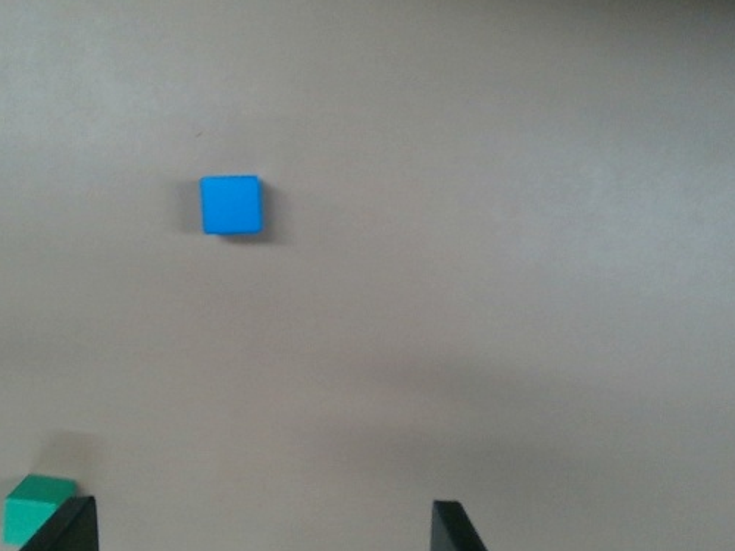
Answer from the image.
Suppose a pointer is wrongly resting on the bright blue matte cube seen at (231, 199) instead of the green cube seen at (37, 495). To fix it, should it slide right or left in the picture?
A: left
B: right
A
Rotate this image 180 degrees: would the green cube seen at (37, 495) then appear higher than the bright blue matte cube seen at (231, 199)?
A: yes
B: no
A
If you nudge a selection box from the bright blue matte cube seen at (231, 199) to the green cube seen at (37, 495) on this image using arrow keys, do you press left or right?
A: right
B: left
B
